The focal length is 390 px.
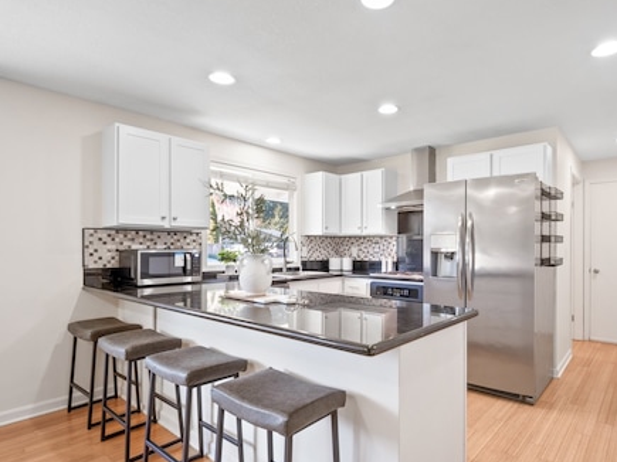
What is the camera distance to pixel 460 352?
183 centimetres

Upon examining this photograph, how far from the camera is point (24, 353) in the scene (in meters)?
2.95

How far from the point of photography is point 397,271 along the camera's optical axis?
15.5 ft

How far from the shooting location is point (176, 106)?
3.38 m

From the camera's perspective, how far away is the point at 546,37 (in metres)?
2.07

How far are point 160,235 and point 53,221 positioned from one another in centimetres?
85

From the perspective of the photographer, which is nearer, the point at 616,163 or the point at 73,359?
the point at 73,359

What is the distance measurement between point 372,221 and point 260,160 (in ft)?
4.95

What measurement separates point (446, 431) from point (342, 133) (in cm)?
301

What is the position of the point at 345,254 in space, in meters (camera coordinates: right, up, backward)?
(0.54, -0.34, -5.48)

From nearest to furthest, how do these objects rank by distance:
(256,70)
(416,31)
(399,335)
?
(399,335) → (416,31) → (256,70)

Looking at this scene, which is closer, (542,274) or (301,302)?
(301,302)

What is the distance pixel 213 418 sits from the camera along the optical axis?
2.21 metres

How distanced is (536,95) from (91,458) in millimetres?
3820

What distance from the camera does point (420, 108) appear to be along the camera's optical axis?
10.5ft

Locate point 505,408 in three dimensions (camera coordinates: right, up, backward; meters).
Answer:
(1.53, -1.38, -2.84)

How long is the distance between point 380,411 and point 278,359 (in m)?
0.59

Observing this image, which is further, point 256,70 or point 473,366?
point 473,366

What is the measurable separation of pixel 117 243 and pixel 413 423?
2934 millimetres

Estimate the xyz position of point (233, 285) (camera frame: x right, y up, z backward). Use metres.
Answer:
(-0.61, -0.46, -3.25)

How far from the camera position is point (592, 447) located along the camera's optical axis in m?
2.23

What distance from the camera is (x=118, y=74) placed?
2.79 metres

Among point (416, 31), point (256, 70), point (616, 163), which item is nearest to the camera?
point (416, 31)
